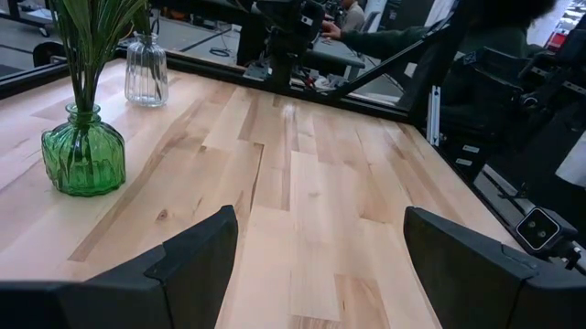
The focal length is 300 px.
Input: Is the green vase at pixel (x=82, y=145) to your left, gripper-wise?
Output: yes
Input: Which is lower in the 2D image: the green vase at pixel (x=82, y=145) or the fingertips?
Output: the fingertips
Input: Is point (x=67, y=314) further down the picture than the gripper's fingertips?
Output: yes
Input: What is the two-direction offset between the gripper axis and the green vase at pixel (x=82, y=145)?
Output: 213 mm to the left, 21 mm down
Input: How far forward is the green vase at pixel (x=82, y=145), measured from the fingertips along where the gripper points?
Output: roughly 172 mm
